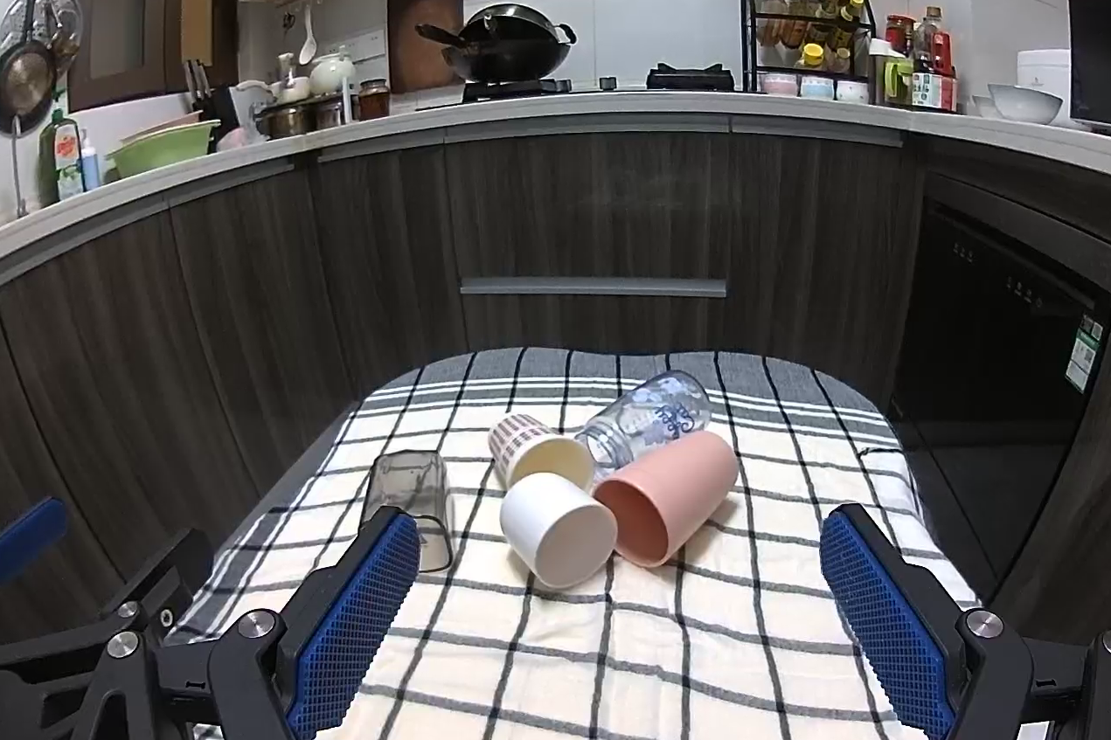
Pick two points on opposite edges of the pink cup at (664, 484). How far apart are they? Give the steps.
Real size ≈ 6.6 cm
Edges: (647, 454), (694, 534)
Size in the image = sqrt((694 - 647)^2 + (534 - 454)^2) = 93 px
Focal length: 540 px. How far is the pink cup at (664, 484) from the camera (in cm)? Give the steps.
Depth = focal length * real size / size in the image = 540 * 6.6 / 93 = 38.3 cm
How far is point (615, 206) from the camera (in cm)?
106.0
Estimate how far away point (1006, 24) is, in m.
0.788
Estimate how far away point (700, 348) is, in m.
1.175
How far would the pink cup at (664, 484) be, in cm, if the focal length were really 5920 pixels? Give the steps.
Depth = focal length * real size / size in the image = 5920 * 6.6 / 93 = 420.1 cm
